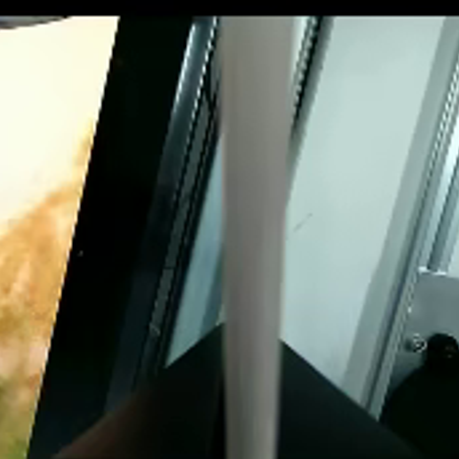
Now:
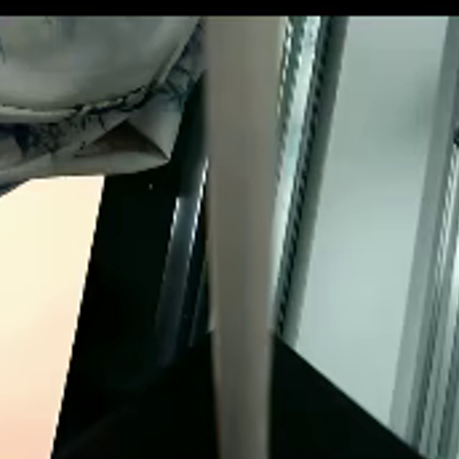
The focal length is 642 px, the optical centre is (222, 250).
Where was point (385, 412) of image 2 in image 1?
[387, 221]
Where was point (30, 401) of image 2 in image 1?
[59, 177]
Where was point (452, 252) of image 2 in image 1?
out of view
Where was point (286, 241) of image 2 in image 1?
[302, 48]
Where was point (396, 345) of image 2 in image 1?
[404, 159]
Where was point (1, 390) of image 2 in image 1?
[34, 165]
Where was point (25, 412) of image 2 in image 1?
[54, 186]
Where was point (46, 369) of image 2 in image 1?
[73, 150]
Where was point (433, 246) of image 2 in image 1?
[452, 64]
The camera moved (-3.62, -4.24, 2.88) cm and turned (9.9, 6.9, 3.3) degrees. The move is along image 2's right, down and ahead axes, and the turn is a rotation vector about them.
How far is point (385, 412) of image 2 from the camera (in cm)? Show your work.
Match in image 1: (387, 221)
Lens distortion: small
Without the rotation = (387, 221) rotated by (-9.9, -6.9, -3.3) degrees = (309, 325)
Disparity in y = 325 − 412 = -87 px
Pixels from centre = 325 − 250 = 75 px
Depth = (focal length × move down − pixels from centre × move ahead) / disparity = (642 × (-4.24) − 75 × 2.88) / (-87) = (-2722.08 − 216) / (-87) = -2938.08 / (-87) = 33.8 cm
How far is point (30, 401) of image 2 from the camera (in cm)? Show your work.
Match in image 1: (59, 177)
Lens distortion: small
Without the rotation = (59, 177) rotated by (-9.9, -6.9, -3.3) degrees = (-27, 300)
Disparity in y = 300 − 401 = -101 px
Pixels from centre = 300 − 250 = 50 px
Depth = (focal length × move down − pixels from centre × move ahead) / disparity = (642 × (-4.24) − 50 × 2.88) / (-101) = (-2722.08 − 144) / (-101) = -2866.08 / (-101) = 28.4 cm
